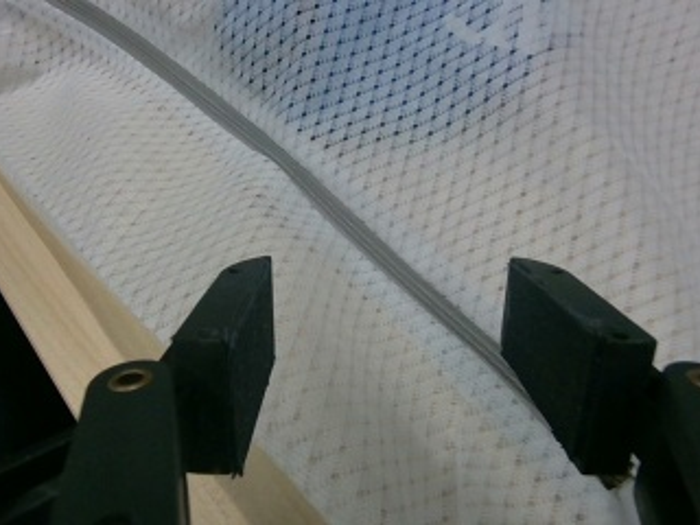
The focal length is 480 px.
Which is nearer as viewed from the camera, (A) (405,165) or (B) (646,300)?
(B) (646,300)

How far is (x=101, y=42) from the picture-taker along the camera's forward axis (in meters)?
0.246

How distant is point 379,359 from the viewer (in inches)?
6.08

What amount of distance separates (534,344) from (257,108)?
0.173 m

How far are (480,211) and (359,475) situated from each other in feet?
0.342

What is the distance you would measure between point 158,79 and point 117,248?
0.341 feet

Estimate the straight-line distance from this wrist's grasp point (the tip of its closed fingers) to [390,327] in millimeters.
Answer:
51

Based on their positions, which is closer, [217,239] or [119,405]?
[119,405]

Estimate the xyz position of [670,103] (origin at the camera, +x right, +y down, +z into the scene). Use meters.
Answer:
(0.123, -0.061, 0.182)

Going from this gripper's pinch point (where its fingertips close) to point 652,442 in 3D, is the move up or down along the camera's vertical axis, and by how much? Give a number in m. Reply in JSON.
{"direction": "down", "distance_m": 0.018}

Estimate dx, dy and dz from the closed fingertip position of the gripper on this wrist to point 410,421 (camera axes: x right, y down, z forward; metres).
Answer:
(0.010, 0.039, 0.031)

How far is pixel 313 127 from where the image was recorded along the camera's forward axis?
0.207 metres

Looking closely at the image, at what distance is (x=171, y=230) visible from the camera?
189mm

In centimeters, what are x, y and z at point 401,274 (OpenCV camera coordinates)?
(1.8, 0.4, 17.2)

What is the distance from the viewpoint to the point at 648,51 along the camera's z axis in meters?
0.183

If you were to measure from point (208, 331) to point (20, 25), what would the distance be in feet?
0.870

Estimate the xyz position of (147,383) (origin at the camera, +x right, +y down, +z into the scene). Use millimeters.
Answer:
(-29, 17, 67)

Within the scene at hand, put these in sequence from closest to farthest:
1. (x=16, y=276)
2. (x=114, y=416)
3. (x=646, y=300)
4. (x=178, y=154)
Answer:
(x=114, y=416) → (x=646, y=300) → (x=16, y=276) → (x=178, y=154)

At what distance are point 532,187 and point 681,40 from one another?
8.2cm

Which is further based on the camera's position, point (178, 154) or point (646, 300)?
point (178, 154)

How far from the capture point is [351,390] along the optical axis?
0.149 meters

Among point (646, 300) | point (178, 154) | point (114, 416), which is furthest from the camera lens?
point (178, 154)

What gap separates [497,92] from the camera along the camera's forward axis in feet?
0.606

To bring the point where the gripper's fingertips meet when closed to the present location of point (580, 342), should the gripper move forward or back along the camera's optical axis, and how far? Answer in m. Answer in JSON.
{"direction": "back", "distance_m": 0.038}

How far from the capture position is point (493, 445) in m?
0.139

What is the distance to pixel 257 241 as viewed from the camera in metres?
0.184

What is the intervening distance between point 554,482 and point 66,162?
0.228 metres
